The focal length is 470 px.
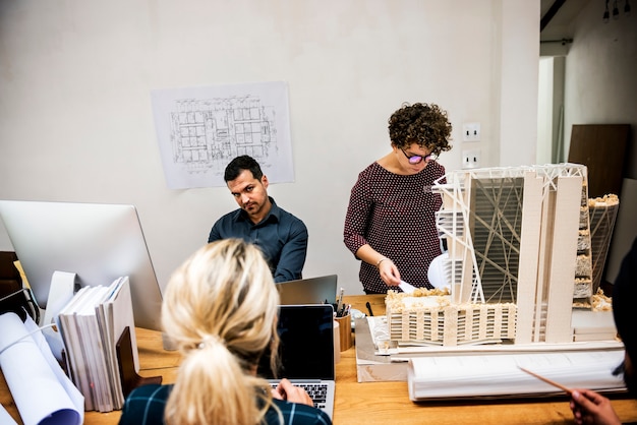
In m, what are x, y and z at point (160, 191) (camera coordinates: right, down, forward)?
(-1.00, -0.13, 3.00)

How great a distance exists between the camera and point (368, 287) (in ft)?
7.43

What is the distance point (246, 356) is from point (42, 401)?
2.26ft

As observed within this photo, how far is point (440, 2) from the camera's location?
2727 mm

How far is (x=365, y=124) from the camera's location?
2875mm

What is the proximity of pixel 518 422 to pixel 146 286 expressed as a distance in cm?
113

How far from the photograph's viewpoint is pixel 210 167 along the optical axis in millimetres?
2953

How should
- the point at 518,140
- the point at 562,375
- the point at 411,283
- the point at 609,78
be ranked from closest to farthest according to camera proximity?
the point at 562,375
the point at 411,283
the point at 518,140
the point at 609,78

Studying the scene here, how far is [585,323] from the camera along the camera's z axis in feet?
4.41

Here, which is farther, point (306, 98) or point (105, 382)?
point (306, 98)

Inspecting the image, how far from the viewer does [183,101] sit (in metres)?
2.87

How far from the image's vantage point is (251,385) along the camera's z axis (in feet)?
2.73

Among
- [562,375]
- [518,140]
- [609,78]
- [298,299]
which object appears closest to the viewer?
[562,375]

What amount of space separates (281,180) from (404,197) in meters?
1.02

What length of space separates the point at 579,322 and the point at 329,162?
72.3 inches

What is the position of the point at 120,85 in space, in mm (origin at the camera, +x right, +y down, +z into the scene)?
(-1202, -769, 2875)

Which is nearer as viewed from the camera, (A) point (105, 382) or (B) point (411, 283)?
(A) point (105, 382)

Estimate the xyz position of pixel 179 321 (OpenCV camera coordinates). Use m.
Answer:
(-0.24, 0.19, 0.82)

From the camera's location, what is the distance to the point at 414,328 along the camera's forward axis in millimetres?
1348

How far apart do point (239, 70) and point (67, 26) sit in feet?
3.45

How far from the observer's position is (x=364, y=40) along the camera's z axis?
9.09 ft

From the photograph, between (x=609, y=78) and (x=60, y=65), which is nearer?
(x=60, y=65)

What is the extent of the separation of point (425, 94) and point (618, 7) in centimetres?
216
